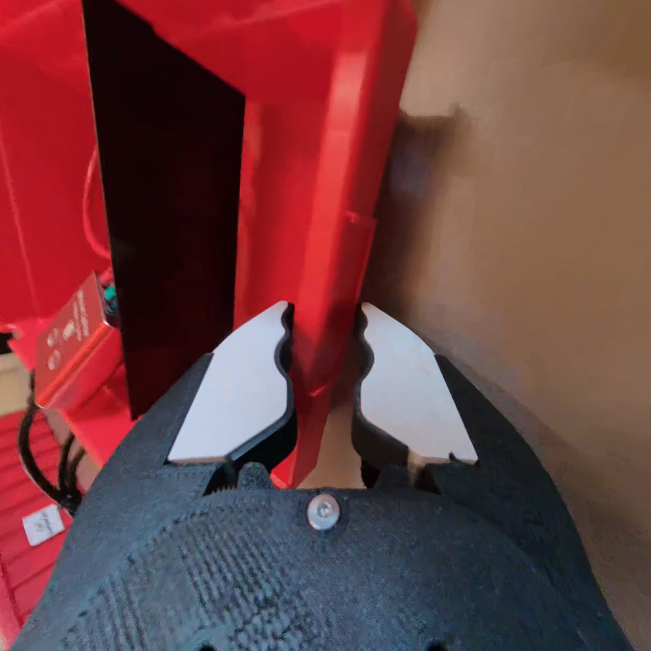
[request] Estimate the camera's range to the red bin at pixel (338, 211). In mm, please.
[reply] 93
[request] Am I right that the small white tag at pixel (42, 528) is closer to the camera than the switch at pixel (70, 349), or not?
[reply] No
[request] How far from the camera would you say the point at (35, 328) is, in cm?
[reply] 23.6
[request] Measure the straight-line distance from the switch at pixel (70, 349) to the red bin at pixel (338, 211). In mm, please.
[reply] 169
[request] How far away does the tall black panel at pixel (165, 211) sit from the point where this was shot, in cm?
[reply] 13.4
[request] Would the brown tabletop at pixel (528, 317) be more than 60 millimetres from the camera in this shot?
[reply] Yes
